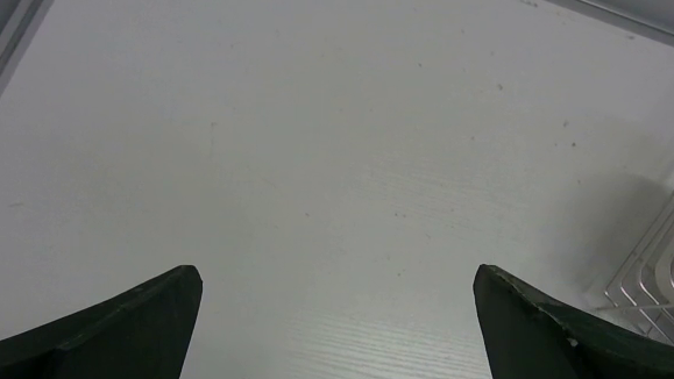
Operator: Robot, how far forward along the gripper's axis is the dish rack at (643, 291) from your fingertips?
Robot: 0.162 metres
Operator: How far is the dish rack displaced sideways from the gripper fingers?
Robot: Right: 0.309 metres
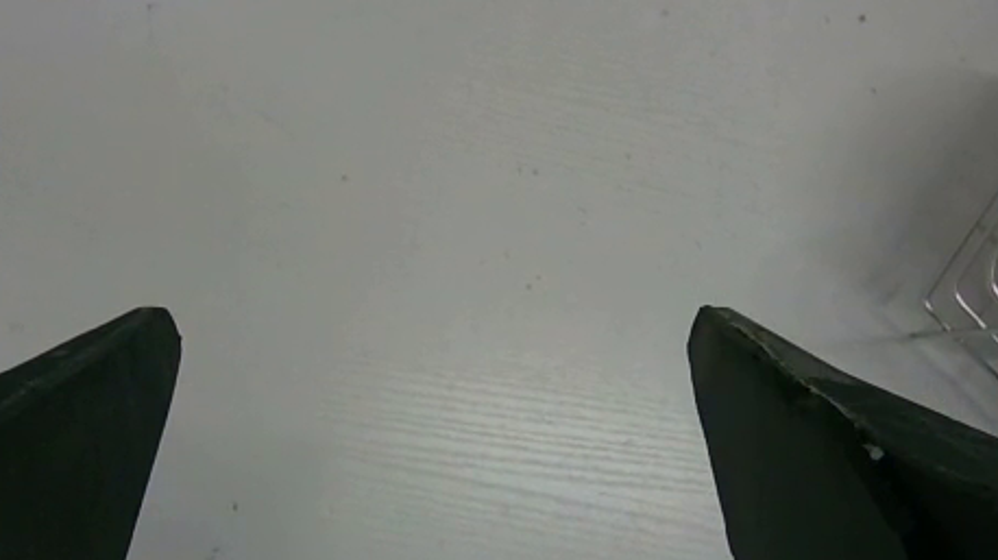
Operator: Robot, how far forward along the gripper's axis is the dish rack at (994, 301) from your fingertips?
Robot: 0.181 metres
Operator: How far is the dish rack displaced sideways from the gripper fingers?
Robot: Right: 0.298 metres
